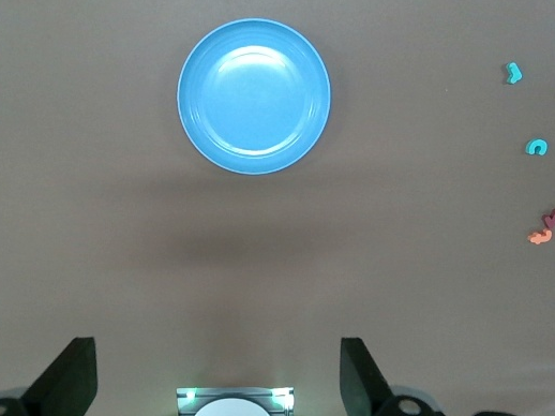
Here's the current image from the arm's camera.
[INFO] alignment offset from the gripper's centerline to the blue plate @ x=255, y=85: 0.9 in right and 6.5 in up
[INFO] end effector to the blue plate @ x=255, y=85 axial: 15.7 in
